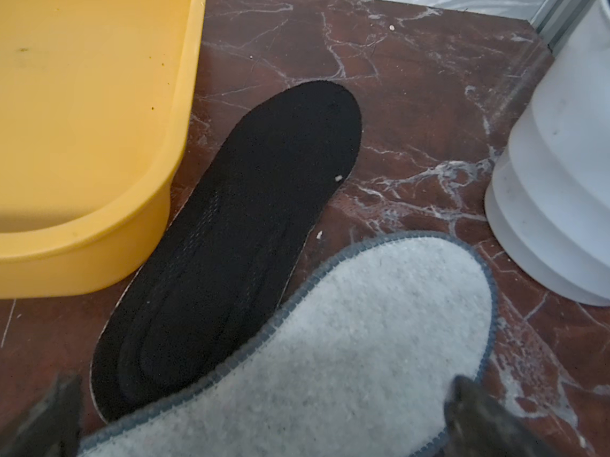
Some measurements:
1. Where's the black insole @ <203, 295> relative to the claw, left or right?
Left.
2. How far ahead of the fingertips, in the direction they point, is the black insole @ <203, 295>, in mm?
65 mm.
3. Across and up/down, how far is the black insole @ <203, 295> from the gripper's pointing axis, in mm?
Left by 27 mm, then down by 30 mm.
